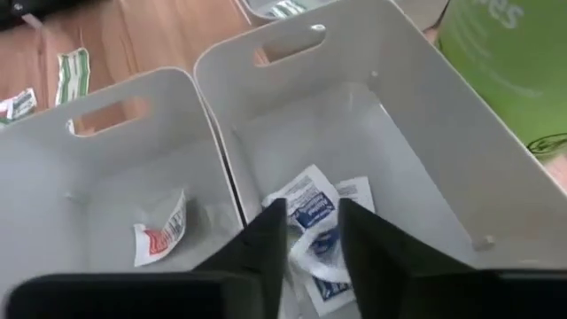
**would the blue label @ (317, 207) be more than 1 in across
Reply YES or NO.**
NO

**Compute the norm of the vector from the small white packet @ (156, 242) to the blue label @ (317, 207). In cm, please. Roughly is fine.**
12 cm

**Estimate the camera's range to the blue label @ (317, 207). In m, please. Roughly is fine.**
0.20 m

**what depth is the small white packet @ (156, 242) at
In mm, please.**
212 mm

